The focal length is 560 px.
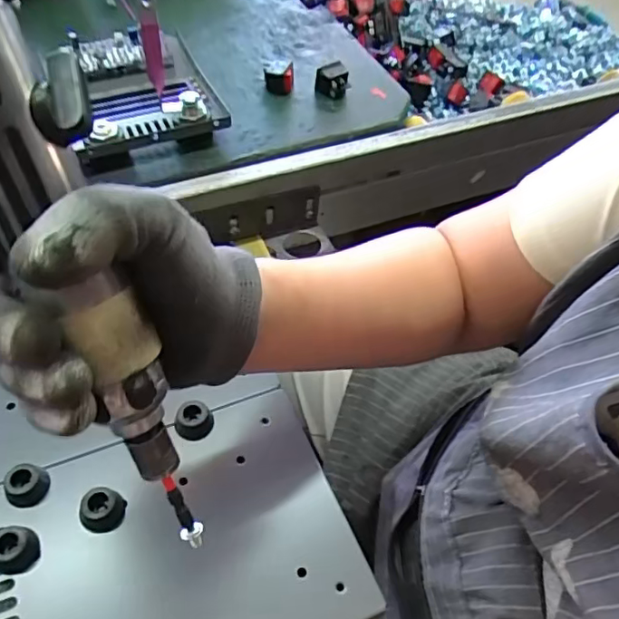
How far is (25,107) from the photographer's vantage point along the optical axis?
17.4 centimetres

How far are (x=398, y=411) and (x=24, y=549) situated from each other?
1.100ft

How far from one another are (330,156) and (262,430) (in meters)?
0.317

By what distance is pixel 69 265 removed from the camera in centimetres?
16.9

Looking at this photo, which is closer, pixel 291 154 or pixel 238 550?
pixel 238 550

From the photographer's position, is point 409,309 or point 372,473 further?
point 372,473

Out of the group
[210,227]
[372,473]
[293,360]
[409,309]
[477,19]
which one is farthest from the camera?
[477,19]

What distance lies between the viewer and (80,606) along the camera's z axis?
28.3cm

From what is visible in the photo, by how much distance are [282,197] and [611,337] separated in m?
0.377

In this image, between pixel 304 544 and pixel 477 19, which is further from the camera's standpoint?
pixel 477 19

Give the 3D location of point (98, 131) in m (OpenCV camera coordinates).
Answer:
(-0.197, -0.165, 0.523)

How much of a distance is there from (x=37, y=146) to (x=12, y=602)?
24.3 cm

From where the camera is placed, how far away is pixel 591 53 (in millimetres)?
868

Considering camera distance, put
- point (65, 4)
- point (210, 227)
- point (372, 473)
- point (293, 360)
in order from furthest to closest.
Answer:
1. point (65, 4)
2. point (210, 227)
3. point (372, 473)
4. point (293, 360)

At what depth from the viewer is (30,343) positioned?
0.176m

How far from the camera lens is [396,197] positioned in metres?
0.654

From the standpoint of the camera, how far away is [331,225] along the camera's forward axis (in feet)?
2.122

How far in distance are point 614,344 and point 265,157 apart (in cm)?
39.0

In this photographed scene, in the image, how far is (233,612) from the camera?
0.288m

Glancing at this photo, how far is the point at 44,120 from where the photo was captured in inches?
6.92

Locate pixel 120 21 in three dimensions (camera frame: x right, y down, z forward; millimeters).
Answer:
(-242, -367, 729)

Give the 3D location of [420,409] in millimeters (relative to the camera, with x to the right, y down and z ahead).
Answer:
(102, 93, 519)

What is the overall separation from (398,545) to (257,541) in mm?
140
